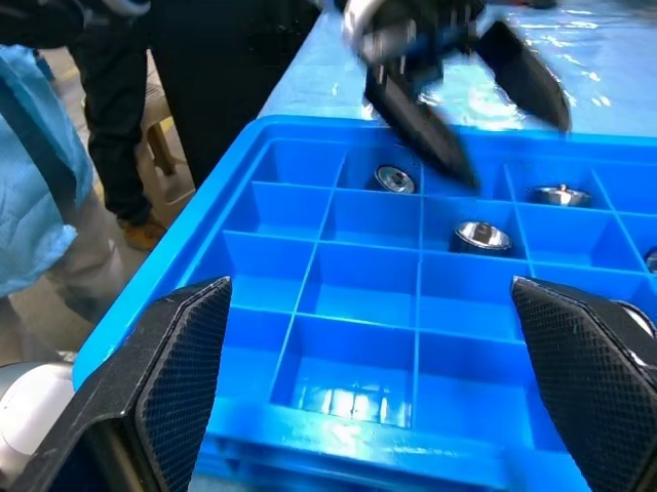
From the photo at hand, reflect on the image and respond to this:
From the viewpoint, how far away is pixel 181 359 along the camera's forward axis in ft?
0.23

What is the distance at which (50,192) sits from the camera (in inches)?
25.28

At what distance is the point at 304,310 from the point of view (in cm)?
20.2

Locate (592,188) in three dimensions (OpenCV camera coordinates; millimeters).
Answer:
(166, -39, 252)

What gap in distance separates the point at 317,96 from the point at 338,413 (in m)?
0.37

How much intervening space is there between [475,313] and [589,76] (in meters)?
0.43

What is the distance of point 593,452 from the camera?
0.230 ft

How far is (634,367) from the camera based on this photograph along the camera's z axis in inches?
2.43

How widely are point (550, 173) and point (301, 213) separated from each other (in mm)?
167

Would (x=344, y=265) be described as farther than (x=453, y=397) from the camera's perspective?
Yes

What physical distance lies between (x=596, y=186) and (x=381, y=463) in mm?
224

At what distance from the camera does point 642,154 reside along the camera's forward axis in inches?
9.77

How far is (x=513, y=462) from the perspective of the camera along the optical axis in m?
0.11

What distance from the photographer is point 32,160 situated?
1.929 feet

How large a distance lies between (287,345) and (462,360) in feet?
0.25

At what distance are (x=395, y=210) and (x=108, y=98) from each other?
1016 millimetres

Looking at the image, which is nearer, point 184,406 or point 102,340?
point 184,406

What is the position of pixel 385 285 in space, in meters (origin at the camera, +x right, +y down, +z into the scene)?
(0.032, 0.020, 0.225)

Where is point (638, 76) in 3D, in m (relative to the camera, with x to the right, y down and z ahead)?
(0.367, -0.208, 0.476)

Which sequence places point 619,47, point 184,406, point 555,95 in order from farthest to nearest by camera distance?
point 619,47 > point 555,95 > point 184,406

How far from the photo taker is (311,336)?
0.616 ft

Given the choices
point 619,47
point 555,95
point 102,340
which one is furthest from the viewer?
point 619,47
